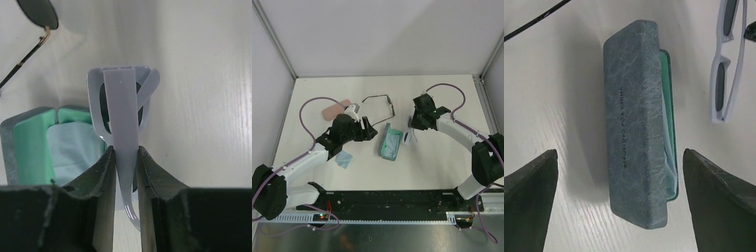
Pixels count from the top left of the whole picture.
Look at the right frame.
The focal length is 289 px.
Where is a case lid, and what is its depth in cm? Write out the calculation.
Location: (632, 127)
Endpoints: (636, 21), (645, 228)
Apparent size = sqrt((645 - 636)**2 + (228 - 21)**2) = 207 px
Physical size ~ 15.6 cm
Distance from the camera = focal length * physical size / apparent size = 289 * 15.6 / 207 = 21.8 cm
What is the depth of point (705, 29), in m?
0.370
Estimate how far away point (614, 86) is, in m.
0.250
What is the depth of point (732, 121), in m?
0.385
